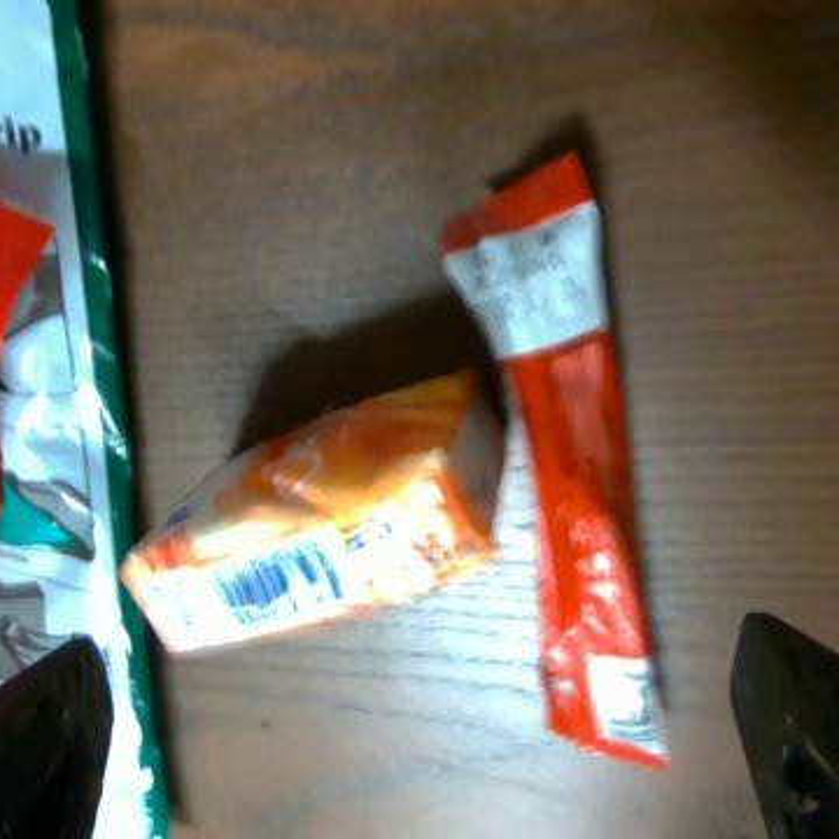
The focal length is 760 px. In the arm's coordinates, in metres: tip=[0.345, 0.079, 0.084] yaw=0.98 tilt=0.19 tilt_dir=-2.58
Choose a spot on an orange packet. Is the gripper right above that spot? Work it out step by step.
Orange packet: pixel (334, 523)
Where the gripper would land: (445, 533)
Gap right in the image ≈ -0.020 m
Gap up in the image ≈ -0.001 m
Image right, in the arm's axes = (cos(yaw), sin(yaw)) = (cos(0.98), sin(0.98)) = (0.557, 0.830)
Image up, in the arm's axes = (-sin(yaw), cos(yaw)) = (-0.830, 0.557)
Move = gap right × image right + gap up × image up = -0.020 × (0.557, 0.830) + (-0.001) × (-0.830, 0.557) = (-0.010, -0.017) m
Target = tip + move = (0.345, 0.079) + (-0.010, -0.017) = (0.335, 0.062) m
Distance to move = √((-0.010)² + (-0.017)²) = 0.01972 m
Lined up (within 0.02 m)? 0.01972 < 0.02, so yes
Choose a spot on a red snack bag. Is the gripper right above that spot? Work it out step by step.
Red snack bag: pixel (520, 248)
Where the gripper would land: (445, 533)
Gap right in the image ≈ 0.010 m
Gap up in the image ≈ 0.045 m
Image right, in the arm's axes = (cos(yaw), sin(yaw)) = (cos(0.98), sin(0.98)) = (0.557, 0.830)
Image up, in the arm's axes = (-sin(yaw), cos(yaw)) = (-0.830, 0.557)
Move = gap right × image right + gap up × image up = 0.010 × (0.557, 0.830) + 0.045 × (-0.830, 0.557) = (-0.032, 0.033) m
Target = tip + move = (0.345, 0.079) + (-0.032, 0.033) = (0.313, 0.112) m
Distance to move = √((-0.032)² + 0.033²) = 0.046 m
Lined up (within 0.02 m)? 0.046 ≥ 0.02, so no
